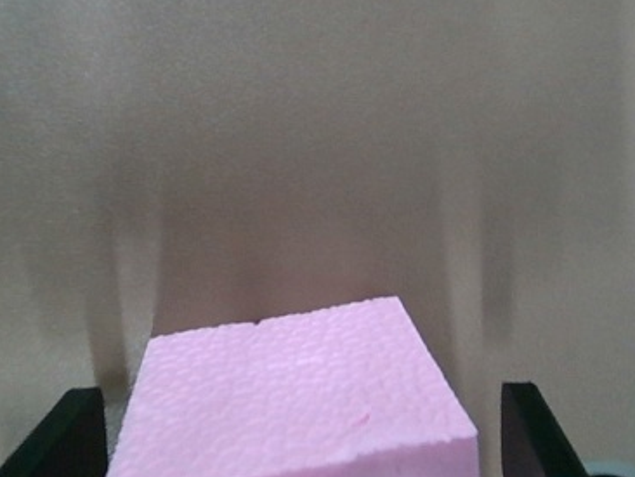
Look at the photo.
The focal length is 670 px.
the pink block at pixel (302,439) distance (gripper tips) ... 2.0 inches
